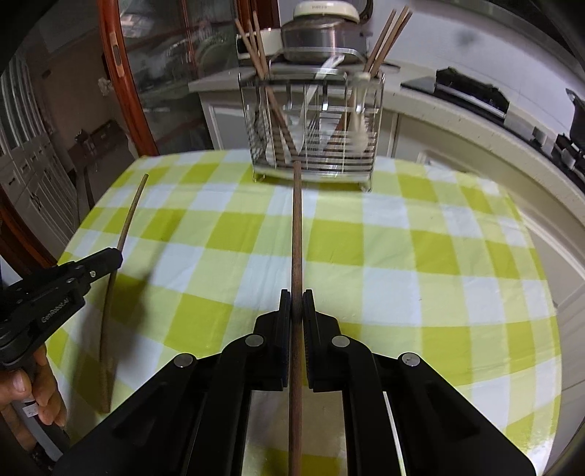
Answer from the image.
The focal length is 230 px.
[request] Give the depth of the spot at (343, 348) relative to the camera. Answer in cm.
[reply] 7.1cm
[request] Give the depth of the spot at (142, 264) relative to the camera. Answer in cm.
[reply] 23.0cm
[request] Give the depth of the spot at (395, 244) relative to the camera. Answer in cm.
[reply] 22.6cm
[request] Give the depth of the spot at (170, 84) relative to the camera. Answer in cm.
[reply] 71.1cm
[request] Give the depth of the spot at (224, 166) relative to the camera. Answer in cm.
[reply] 34.6cm
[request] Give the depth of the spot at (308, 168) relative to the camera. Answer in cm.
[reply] 26.3cm
